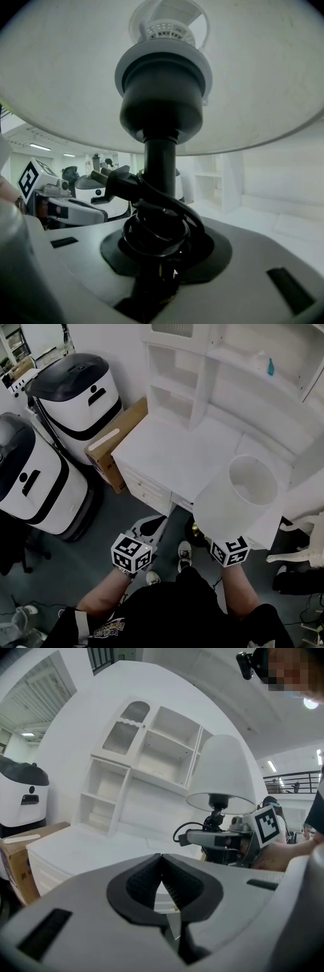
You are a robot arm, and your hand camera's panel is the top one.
From the lens, pixel [239, 174] is about 53.3cm away.
From the lens, pixel [192, 189] is about 108.9cm away.
From the lens, pixel [121, 202] is about 86.6cm away.
From the lens, pixel [123, 209] is about 86.8cm away.
From the lens, pixel [249, 183] is about 50.7cm away.
